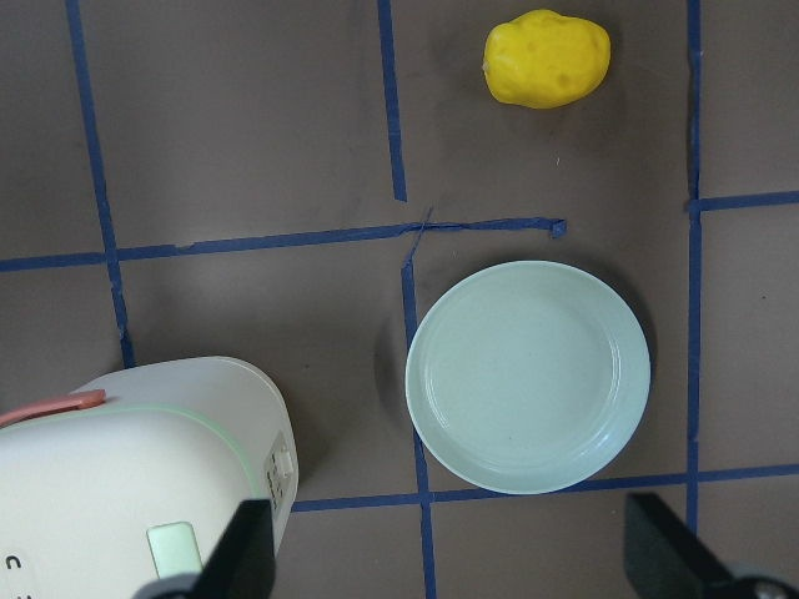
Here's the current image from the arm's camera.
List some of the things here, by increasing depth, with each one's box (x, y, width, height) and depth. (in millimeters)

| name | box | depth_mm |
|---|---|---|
| white toaster | [0, 357, 297, 242] | 318 |
| yellow bell pepper | [483, 9, 127, 100] | 399 |
| light green plate | [406, 261, 244, 233] | 488 |

